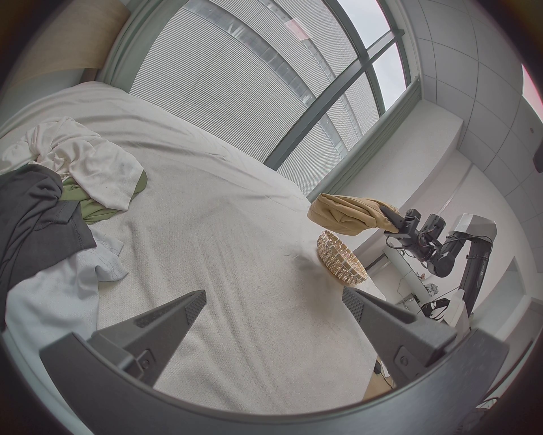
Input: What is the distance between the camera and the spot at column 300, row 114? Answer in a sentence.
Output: From the viewpoint of this photo, the spot at column 300, row 114 is 123.2cm away.
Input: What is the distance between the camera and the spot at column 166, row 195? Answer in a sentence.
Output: From the viewpoint of this photo, the spot at column 166, row 195 is 27.4cm away.
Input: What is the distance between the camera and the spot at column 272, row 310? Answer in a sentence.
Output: From the viewpoint of this photo, the spot at column 272, row 310 is 25.2cm away.
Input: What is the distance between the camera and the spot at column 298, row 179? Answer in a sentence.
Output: From the viewpoint of this photo, the spot at column 298, row 179 is 167.9cm away.
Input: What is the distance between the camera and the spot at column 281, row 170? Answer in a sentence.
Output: From the viewpoint of this photo, the spot at column 281, row 170 is 149.9cm away.
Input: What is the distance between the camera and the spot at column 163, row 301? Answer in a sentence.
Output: From the viewpoint of this photo, the spot at column 163, row 301 is 14.7cm away.
